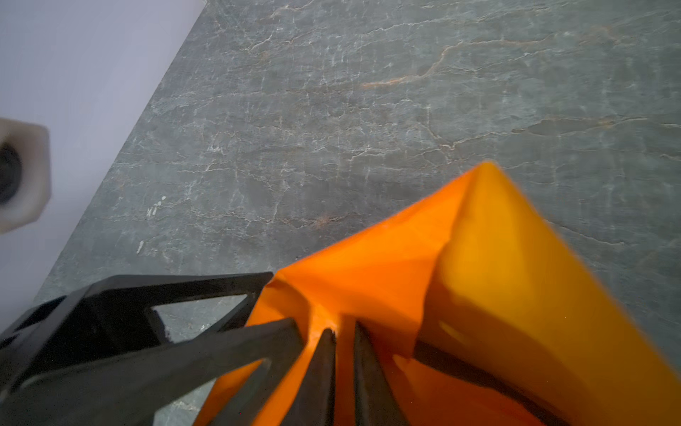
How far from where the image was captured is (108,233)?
0.361 metres

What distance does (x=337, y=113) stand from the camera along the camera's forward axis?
0.299 meters

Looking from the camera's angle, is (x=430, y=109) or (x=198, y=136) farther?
(x=198, y=136)

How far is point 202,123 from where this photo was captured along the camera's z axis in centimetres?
37.3

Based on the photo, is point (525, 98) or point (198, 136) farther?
point (198, 136)

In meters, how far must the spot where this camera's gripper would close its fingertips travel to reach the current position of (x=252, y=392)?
0.042

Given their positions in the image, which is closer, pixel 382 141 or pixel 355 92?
pixel 382 141

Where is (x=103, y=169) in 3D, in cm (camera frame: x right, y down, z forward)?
(-41.3, -5.6, 40.8)

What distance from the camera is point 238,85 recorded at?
0.374m

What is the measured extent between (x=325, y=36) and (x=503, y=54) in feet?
0.763

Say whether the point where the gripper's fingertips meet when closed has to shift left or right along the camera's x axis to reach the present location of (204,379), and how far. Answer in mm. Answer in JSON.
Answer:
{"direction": "left", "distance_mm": 48}

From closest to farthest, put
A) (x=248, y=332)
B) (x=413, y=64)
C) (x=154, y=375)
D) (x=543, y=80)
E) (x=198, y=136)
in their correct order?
(x=154, y=375), (x=248, y=332), (x=543, y=80), (x=413, y=64), (x=198, y=136)

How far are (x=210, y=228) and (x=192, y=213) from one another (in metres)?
0.042

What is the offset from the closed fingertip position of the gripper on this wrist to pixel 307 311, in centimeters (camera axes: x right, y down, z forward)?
(-1.6, -0.5, 1.4)

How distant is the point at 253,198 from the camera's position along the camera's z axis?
0.979 ft

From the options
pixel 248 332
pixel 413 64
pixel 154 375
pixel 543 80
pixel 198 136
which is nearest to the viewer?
pixel 154 375

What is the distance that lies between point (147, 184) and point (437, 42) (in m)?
0.450

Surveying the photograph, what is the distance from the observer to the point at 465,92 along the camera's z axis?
25.6cm

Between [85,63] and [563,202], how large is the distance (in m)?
0.656

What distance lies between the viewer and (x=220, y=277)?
0.132m

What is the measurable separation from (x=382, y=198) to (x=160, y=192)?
1.082ft

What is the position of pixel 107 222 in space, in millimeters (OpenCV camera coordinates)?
(-368, 25, 370)

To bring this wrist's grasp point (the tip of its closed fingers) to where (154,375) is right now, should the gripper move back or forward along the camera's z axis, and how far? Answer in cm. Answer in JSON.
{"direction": "back", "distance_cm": 2.0}

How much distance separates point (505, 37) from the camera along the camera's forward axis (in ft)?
0.858

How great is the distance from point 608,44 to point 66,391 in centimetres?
41.4

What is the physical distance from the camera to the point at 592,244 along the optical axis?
0.186 meters

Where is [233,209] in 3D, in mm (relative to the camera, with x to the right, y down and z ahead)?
(-140, 6, 302)
